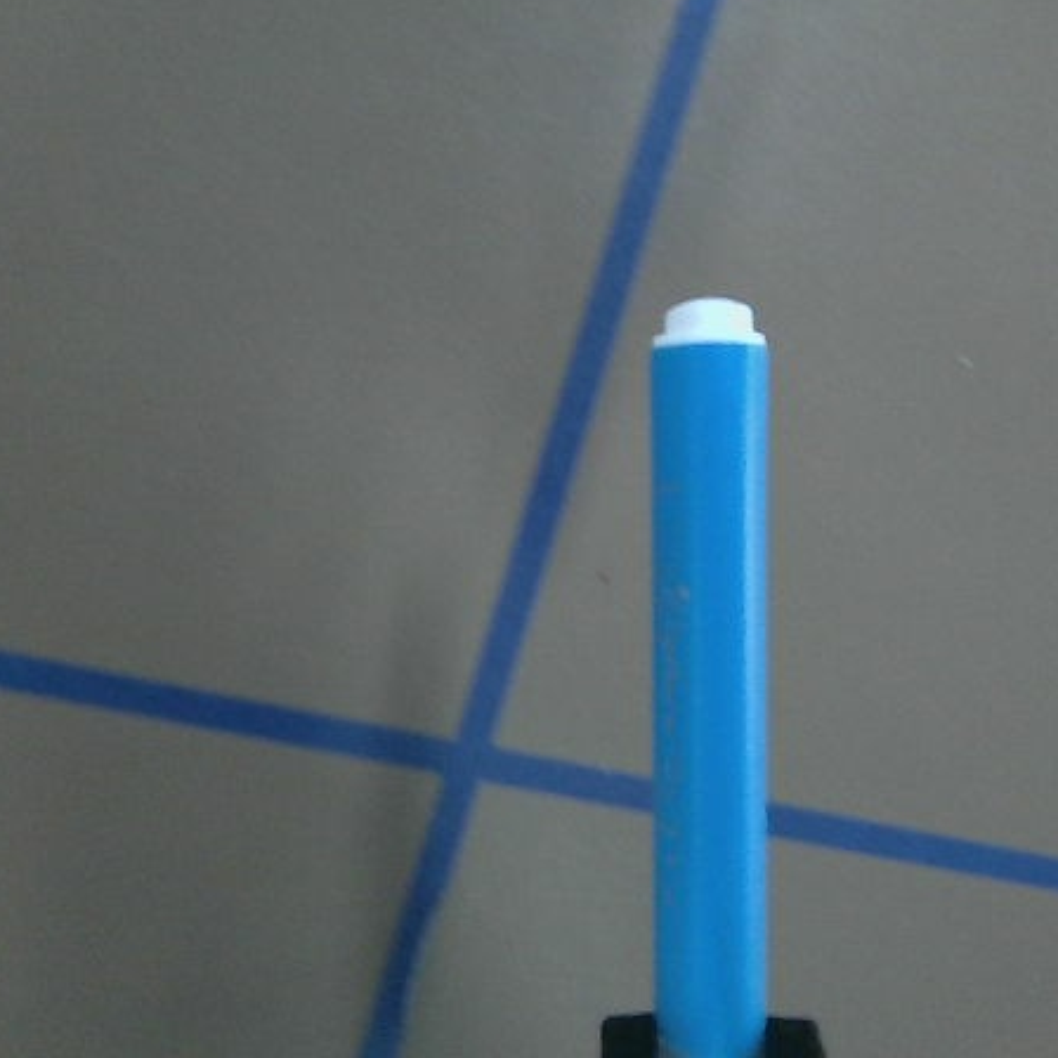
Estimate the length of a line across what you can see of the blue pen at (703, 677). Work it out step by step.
True span ≈ 1.4 cm
Edge pixels: (655, 677), (763, 677)
Apparent span = 763 - 655 = 108 px
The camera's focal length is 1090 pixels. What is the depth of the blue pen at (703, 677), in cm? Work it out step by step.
Distance from the camera = focal length · true span / apparent span = 1090 · 1.4 / 108 = 14.1 cm
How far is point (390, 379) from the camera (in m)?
0.275
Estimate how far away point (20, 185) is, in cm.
25.8
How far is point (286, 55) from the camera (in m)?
0.264
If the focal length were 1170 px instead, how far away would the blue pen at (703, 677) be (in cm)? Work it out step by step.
Distance from the camera = focal length · true span / apparent span = 1170 · 1.4 / 108 = 15.2 cm
